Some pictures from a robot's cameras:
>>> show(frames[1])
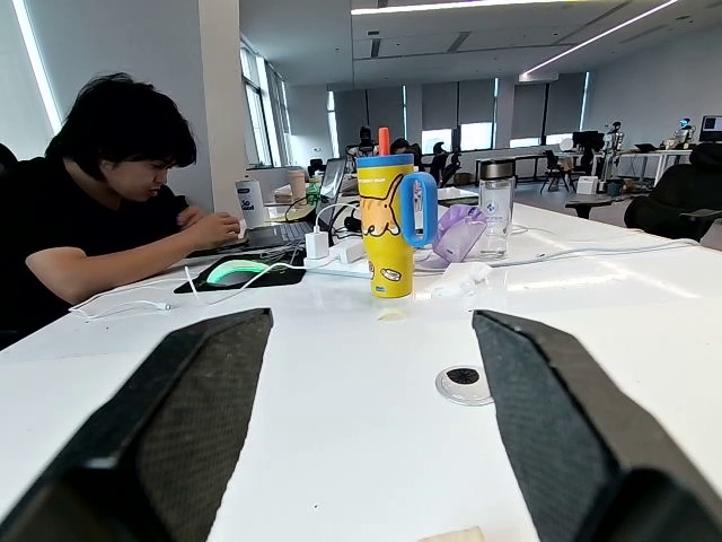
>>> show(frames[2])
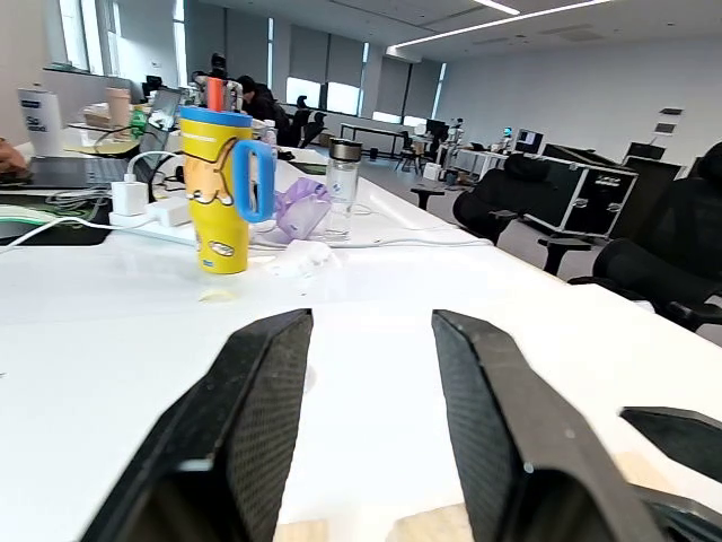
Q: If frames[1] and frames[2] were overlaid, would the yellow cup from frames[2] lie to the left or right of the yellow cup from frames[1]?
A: left
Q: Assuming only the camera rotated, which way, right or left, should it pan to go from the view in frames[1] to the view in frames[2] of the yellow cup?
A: right
